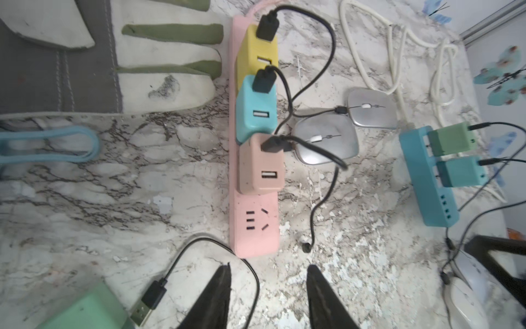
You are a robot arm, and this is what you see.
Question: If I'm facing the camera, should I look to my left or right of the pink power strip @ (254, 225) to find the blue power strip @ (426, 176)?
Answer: left

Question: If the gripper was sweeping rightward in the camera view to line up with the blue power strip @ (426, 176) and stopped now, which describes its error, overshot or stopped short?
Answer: stopped short

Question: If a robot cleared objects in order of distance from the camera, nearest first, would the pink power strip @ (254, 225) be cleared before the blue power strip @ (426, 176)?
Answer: yes

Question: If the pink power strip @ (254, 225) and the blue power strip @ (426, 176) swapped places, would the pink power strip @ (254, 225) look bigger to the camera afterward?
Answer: no

